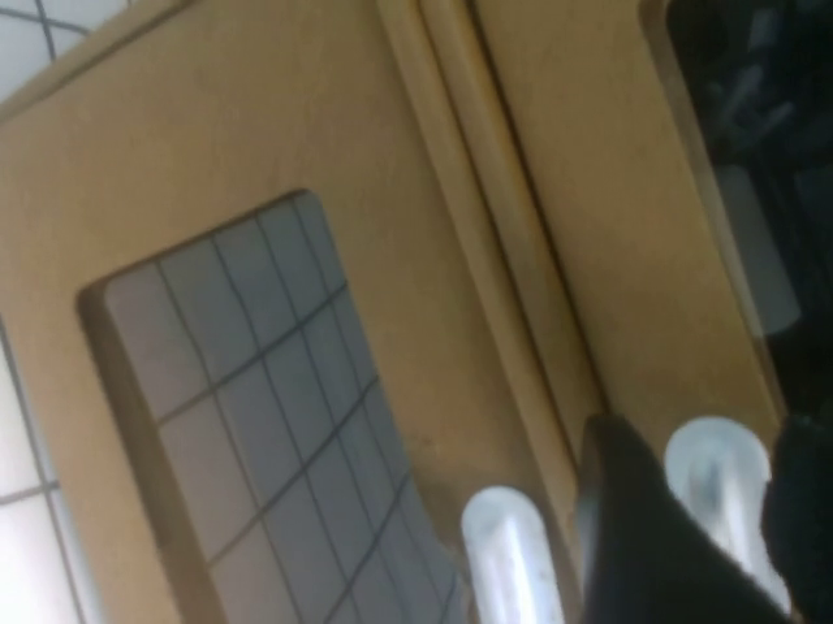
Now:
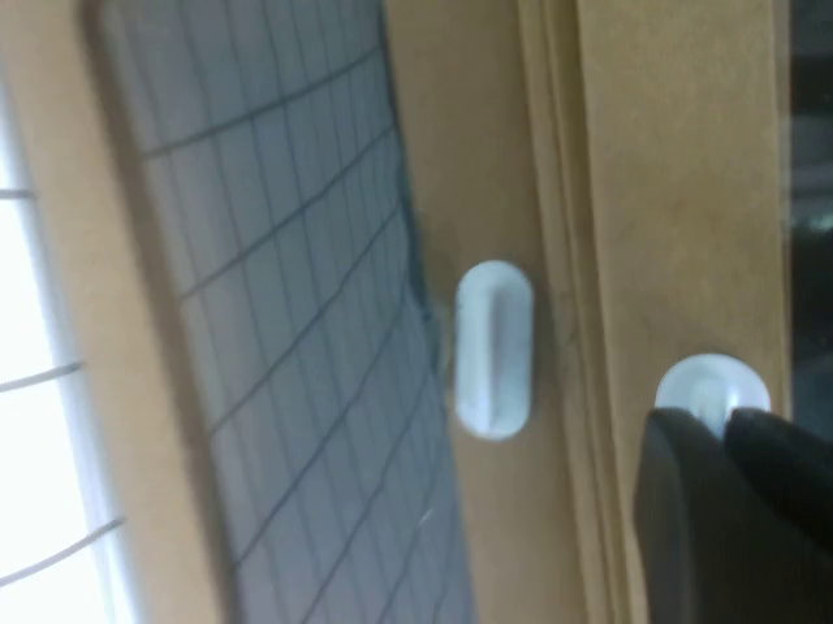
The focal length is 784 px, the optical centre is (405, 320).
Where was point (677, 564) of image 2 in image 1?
on the gripper
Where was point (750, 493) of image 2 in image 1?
on the gripper
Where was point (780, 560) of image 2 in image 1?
on the gripper
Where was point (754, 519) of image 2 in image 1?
on the gripper
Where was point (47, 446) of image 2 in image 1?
out of view
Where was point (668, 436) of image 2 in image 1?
on the gripper
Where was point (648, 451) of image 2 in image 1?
on the gripper
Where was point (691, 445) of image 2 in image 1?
on the gripper
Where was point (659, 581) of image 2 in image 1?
on the gripper
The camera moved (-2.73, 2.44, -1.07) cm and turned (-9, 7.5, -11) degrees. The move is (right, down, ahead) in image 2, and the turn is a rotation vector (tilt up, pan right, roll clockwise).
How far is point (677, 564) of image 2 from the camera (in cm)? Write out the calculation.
Match in image 1: it moves with the camera, so can't triangulate
Estimated depth ≈ 9.4 cm
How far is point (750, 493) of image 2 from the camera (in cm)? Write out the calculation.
Match in image 1: it moves with the camera, so can't triangulate
Estimated depth ≈ 8.9 cm
